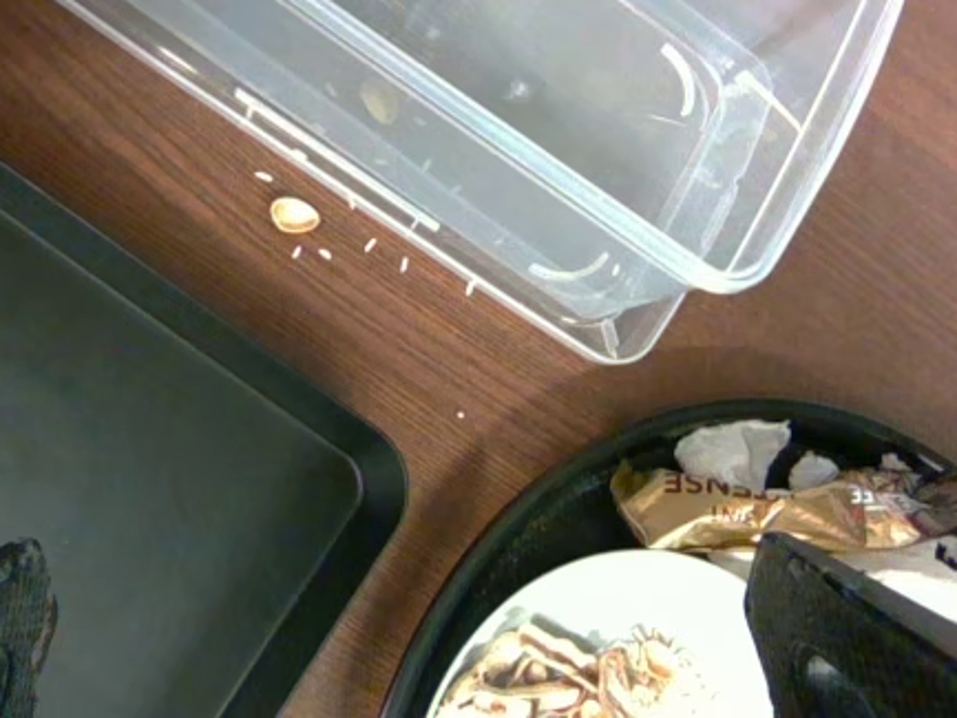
If the shallow black tray near column 560, row 526 moves right, does it get farther from the gripper? (Y/N)
Y
How do I get the plate near column 661, row 593 to the location of the shallow black tray near column 560, row 526? Answer in camera directions: left/right, up/down, forward/back. Measure in millimetres. Roughly is fine.
Left 37 millimeters / up 22 millimeters / forward 15 millimeters
